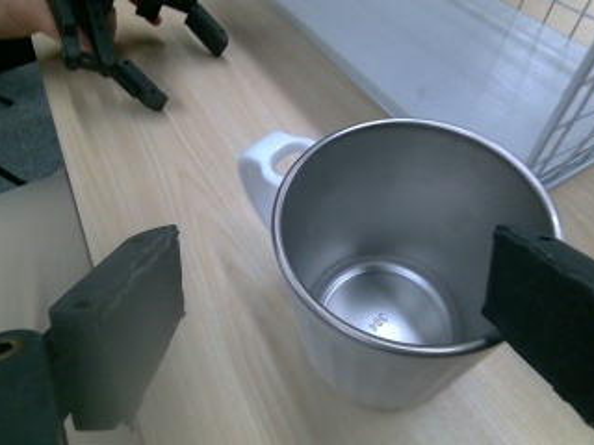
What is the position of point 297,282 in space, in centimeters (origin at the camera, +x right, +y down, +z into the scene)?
(0.0, 1.7, 11.5)

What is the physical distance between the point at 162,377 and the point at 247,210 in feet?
0.355

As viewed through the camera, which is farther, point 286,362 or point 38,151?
point 38,151

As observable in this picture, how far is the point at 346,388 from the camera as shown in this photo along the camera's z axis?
16.7 cm

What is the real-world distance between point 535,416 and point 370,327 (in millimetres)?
82

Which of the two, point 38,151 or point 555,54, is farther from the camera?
point 38,151

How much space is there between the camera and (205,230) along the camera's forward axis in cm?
25.1

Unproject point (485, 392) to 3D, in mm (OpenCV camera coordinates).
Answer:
(88, 79, 187)

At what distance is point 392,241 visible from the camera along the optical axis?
0.208 m

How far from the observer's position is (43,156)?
130.0 centimetres

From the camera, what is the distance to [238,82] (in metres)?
0.333

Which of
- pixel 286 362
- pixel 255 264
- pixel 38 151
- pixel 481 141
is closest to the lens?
pixel 481 141

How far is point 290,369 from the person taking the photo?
200 millimetres

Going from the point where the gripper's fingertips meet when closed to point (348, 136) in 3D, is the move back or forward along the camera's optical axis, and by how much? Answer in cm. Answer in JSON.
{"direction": "forward", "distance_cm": 3.7}

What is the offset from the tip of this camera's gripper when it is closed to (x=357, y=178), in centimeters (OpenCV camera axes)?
(1.6, -2.5, 5.7)

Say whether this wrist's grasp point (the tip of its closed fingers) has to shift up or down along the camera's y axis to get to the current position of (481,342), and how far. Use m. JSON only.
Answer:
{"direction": "down", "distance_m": 0.019}

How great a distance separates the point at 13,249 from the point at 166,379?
0.246m

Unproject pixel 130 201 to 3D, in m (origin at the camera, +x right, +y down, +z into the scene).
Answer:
(-0.111, -0.014, 0.270)

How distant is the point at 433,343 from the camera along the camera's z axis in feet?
0.646

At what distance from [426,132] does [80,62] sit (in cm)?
25.2

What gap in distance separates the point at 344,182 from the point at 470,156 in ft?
0.161

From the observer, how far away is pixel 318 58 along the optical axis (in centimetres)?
34.3

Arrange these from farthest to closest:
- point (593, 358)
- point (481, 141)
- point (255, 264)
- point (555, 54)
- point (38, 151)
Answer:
point (38, 151) > point (555, 54) > point (255, 264) > point (481, 141) > point (593, 358)

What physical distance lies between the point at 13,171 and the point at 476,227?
148.7 centimetres

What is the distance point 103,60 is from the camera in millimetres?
284

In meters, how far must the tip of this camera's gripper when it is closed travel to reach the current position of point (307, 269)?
0.076

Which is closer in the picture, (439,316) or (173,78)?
(439,316)
